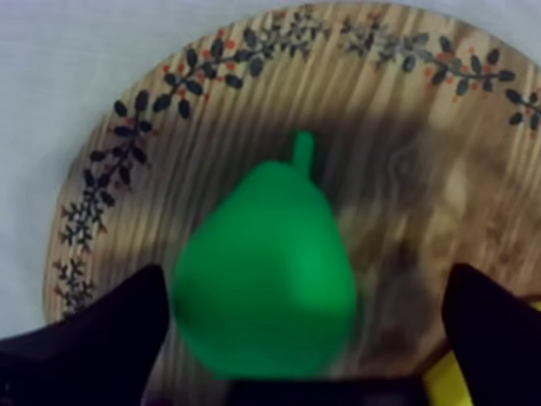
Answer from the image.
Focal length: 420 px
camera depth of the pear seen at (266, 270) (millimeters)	132
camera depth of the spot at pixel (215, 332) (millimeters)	138
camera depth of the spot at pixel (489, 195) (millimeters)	180
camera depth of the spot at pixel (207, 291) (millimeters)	136
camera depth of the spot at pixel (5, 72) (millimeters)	191
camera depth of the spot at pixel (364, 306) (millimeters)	195
